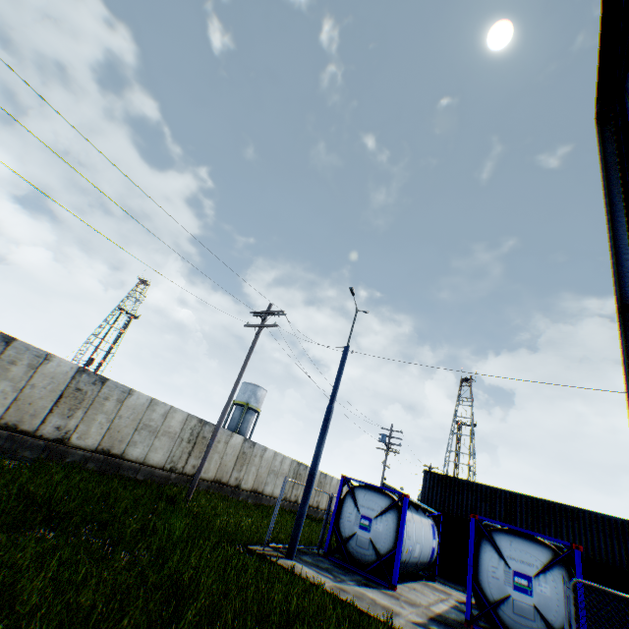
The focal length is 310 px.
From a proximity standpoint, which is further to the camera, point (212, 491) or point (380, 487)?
point (212, 491)

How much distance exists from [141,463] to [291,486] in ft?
43.6

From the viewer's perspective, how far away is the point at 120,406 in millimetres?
14570

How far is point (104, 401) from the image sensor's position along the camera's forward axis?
14031mm

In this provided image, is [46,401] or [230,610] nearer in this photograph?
[230,610]

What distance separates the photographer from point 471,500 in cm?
2275

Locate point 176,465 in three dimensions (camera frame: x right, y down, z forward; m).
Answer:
(-7.39, 8.07, 16.83)

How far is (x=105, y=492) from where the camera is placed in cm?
959

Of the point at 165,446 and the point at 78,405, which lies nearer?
the point at 78,405

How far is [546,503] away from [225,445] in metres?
21.4

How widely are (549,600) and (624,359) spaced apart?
8.36 m

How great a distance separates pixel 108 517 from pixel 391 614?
24.7 ft

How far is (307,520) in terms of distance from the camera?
20.2 meters

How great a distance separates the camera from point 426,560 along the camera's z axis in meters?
14.7

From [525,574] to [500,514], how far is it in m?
14.7

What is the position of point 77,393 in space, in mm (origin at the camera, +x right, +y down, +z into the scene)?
(-9947, 3316, 13180)

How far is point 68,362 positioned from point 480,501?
26.5 meters

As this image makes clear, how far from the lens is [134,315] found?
258 feet

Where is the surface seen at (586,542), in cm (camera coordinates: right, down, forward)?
(1643, 1376, 1902)

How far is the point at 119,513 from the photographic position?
8266 mm

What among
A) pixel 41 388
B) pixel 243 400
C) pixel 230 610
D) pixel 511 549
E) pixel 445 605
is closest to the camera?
pixel 230 610

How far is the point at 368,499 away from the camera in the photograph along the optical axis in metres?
12.9

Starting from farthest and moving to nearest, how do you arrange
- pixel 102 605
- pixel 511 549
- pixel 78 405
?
pixel 78 405 → pixel 511 549 → pixel 102 605
